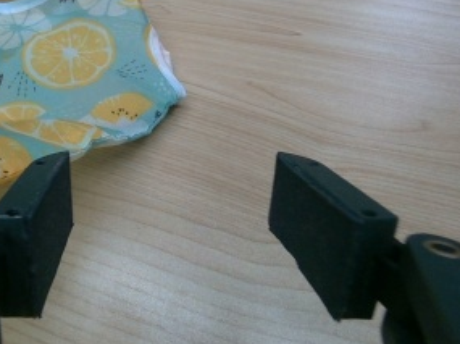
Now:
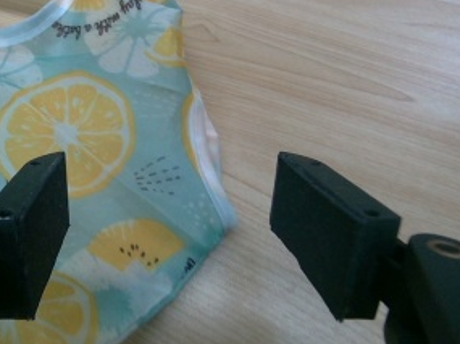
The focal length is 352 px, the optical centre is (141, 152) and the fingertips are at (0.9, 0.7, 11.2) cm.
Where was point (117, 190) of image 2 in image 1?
[107, 79]
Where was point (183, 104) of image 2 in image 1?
[144, 30]
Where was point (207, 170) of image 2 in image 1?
[163, 67]
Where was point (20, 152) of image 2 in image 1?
[40, 66]
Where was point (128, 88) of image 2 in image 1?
[108, 23]
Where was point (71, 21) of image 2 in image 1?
out of view
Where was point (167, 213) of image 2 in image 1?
[140, 88]
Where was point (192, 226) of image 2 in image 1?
[157, 94]
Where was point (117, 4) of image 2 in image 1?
out of view
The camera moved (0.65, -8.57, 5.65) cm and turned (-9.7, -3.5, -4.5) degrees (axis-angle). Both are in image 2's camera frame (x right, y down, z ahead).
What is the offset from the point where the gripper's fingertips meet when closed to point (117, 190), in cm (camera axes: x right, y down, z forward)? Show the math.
In image 1: (107, 79)
Lens distortion: small
With the camera's turn undone = (107, 79) rotated by (9.7, 3.5, 4.5) degrees = (136, 13)
Parallax in y = 13 - 190 = -177 px
Pixels from centre = 13 - 152 = -139 px
Depth = (focal length * move down - pixels from centre * move ahead) / parallax = (352 * (-8.57) - (-139) * 5.65) / (-177) = (-3016.64 - (-785.35)) / (-177) = -2231.29 / (-177) = 12.6 cm
Right of the camera = (x - centre x) * depth / focal length = (117 - 141) * 12.6 / 352 = -0.9 cm
Down from the camera = (y - centre y) * depth / focal length = (190 - 152) * 12.6 / 352 = 1.4 cm
From the fingertips = (right, down, depth) - fingertips = (-0.9, 1.4, 12.6) - (0.9, 0.7, 11.2) = (-1.8, 0.7, 1.4) cm
Would closing now pinch that exact spot? maybe
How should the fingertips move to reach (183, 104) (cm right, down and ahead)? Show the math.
In image 1: (144, 30)
Lens distortion: small
With the camera's turn undone = (144, 30) rotated by (9.7, 3.5, 4.5) degrees = (179, -41)
Parallax in y = -41 - 104 = -145 px
Pixels from centre = -41 - 152 = -193 px
Depth = (focal length * move down - pixels from centre * move ahead) / parallax = (352 * (-8.57) - (-193) * 5.65) / (-145) = (-3016.64 - (-1090.45)) / (-145) = -1926.19 / (-145) = 13.3 cm
Right of the camera = (x - centre x) * depth / focal length = (183 - 141) * 13.3 / 352 = 1.6 cm
Down from the camera = (y - centre y) * depth / focal length = (104 - 152) * 13.3 / 352 = -1.8 cm
From the fingertips = (right, down, depth) - fingertips = (1.6, -1.8, 13.3) - (0.9, 0.7, 11.2) = (0.7, -2.5, 2.1) cm
Would closing now pinch that exact spot? no
